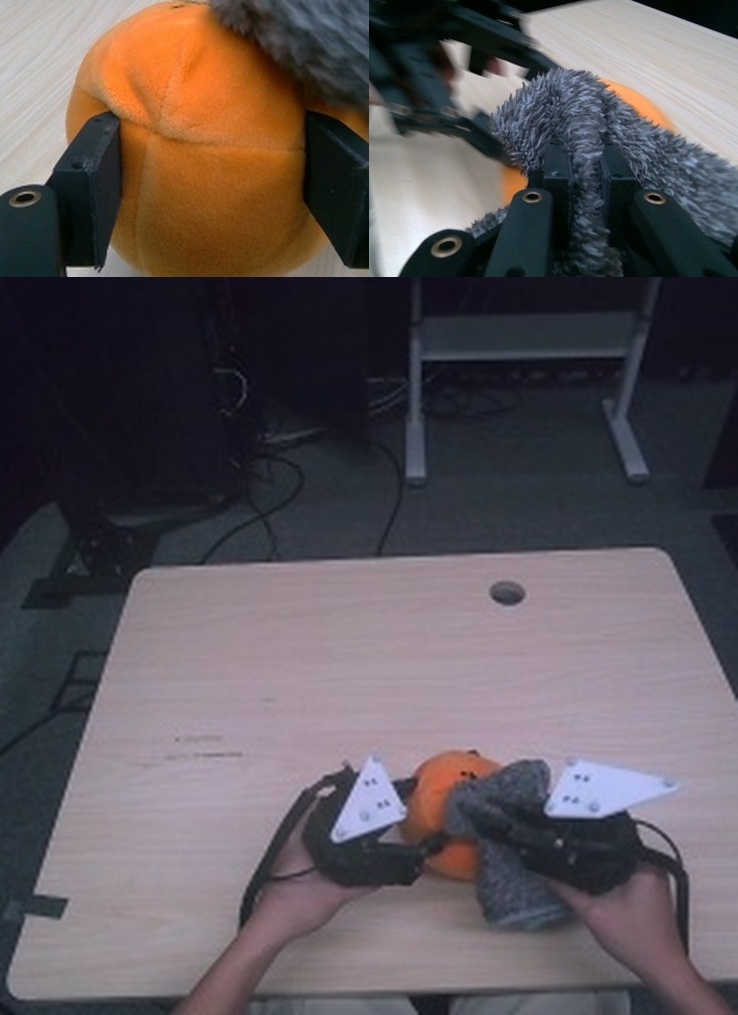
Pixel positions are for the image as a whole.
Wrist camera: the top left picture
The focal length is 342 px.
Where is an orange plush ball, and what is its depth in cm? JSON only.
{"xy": [201, 159], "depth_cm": 8.3}
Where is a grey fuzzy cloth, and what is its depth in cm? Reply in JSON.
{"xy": [368, 41], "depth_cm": 9.3}
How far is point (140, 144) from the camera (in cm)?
8.7
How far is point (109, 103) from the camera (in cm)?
9.1
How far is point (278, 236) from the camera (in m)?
0.09
